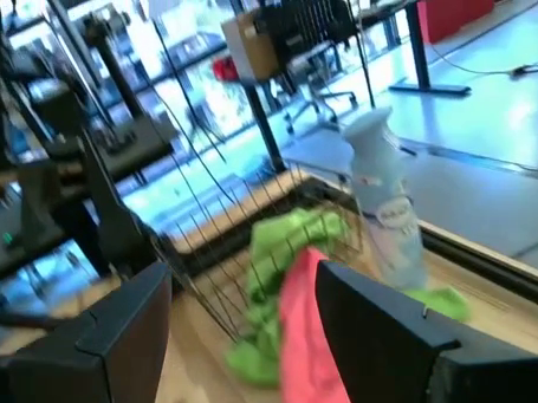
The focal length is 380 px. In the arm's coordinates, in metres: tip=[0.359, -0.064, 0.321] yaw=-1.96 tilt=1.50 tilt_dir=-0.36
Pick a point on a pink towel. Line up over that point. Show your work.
Pink towel: at (315, 395)
Where the gripper would land: below the image
Offset right in the image ~ -0.025 m
Offset up in the image ~ 0.193 m
Image right, in the arm's axes = (cos(yaw), sin(yaw)) = (cos(-1.96), sin(-1.96)) = (-0.379, -0.925)
Image up, in the arm's axes = (-sin(yaw), cos(yaw)) = (0.925, -0.379)
Move = offset right * image right + offset up * image up = -0.025 * (-0.379, -0.925) + 0.193 * (0.925, -0.379) = (0.188, -0.050) m
New position = tip + move = (0.359, -0.064) + (0.188, -0.050) = (0.547, -0.114) m
Length of the move = sqrt(0.188**2 + (-0.050)**2) = 0.195 m
Lined up before the move (within 0.02 m)? 0.195 >= 0.02, so no
